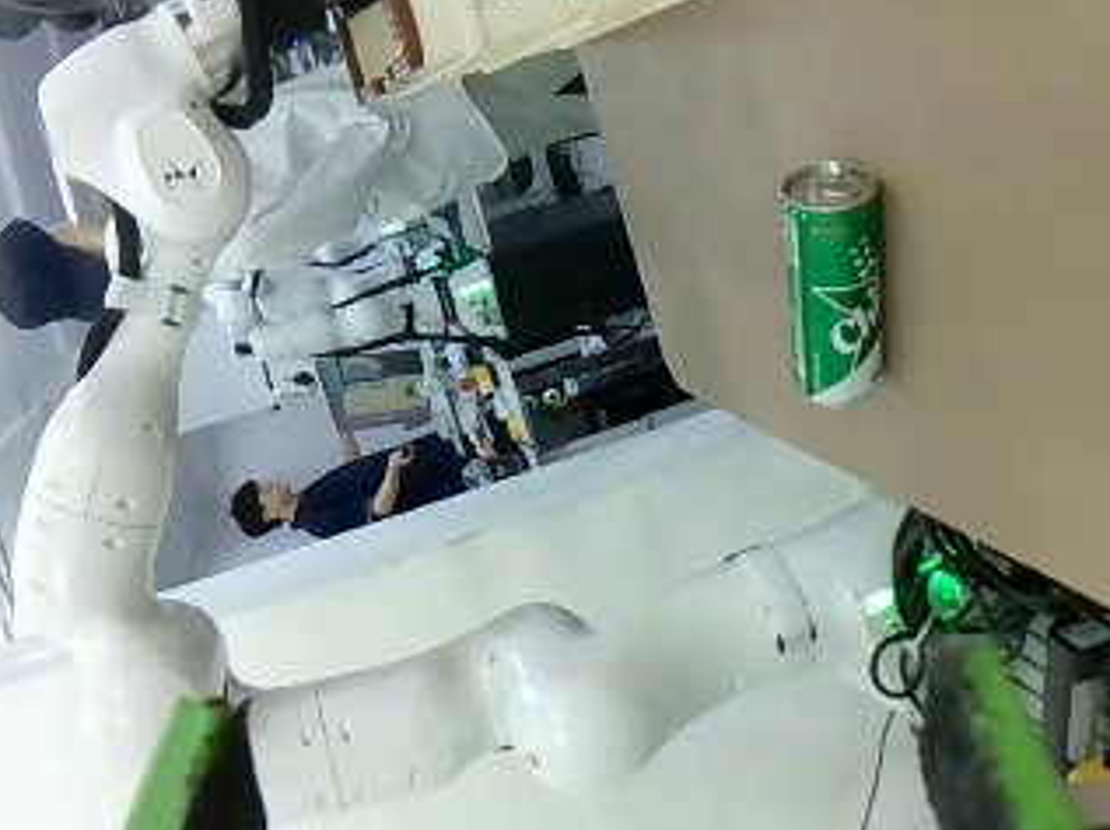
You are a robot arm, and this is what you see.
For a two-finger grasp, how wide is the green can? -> ~5.0 centimeters
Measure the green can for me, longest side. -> ~13.7 centimeters
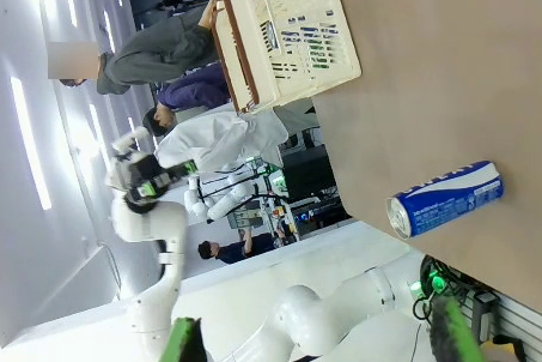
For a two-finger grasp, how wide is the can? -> ~5.0 centimeters
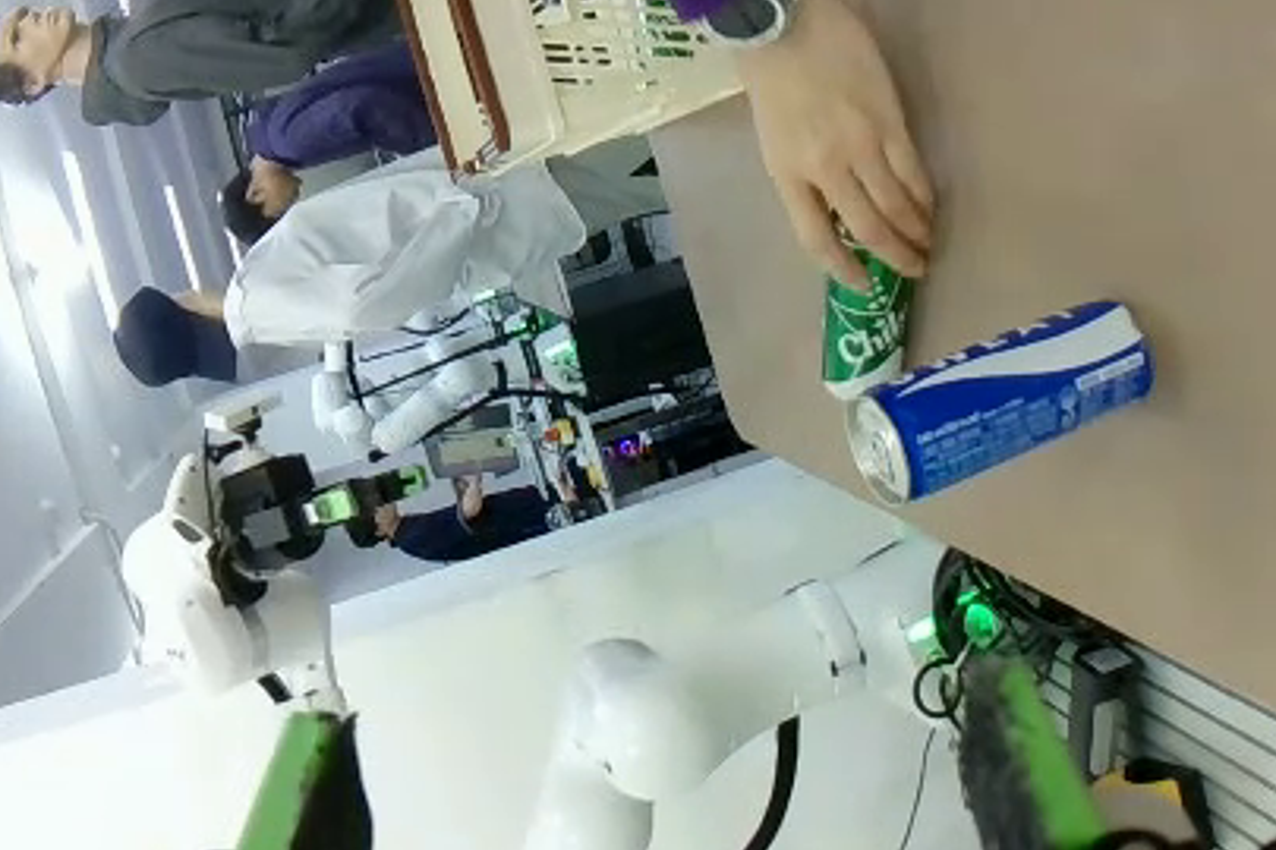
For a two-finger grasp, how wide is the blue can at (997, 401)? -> ~5.0 centimeters
